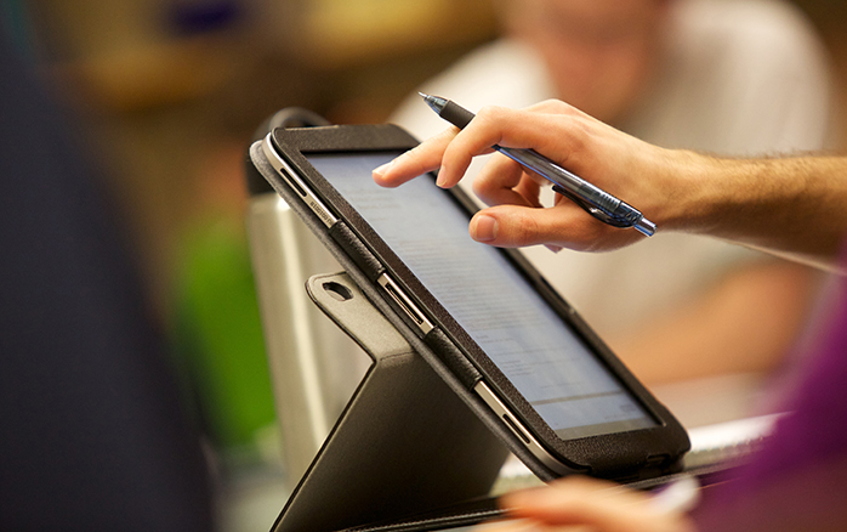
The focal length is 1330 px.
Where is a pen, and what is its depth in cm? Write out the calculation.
Location: (555, 175)
Edge pixels: (419, 92), (652, 233)
Apparent size = sqrt((652 - 419)^2 + (233 - 92)^2) = 272 px
True size: about 13.4 cm
Depth = focal length * true size / apparent size = 1330 * 13.4 / 272 = 65.5 cm
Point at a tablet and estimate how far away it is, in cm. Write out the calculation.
Location: (479, 307)
Edge pixels: (279, 129), (658, 475)
Apparent size = sqrt((658 - 279)^2 + (475 - 129)^2) = 513 px
True size: about 25.4 cm
Depth = focal length * true size / apparent size = 1330 * 25.4 / 513 = 65.9 cm
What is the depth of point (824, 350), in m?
0.507
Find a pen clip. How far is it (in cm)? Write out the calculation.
Location: (593, 209)
Edge pixels: (553, 187), (631, 226)
Apparent size = sqrt((631 - 553)^2 + (226 - 187)^2) = 87 px
True size: about 4.4 cm
Depth = focal length * true size / apparent size = 1330 * 4.4 / 87 = 67.3 cm
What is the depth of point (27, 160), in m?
0.432
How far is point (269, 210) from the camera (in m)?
0.754
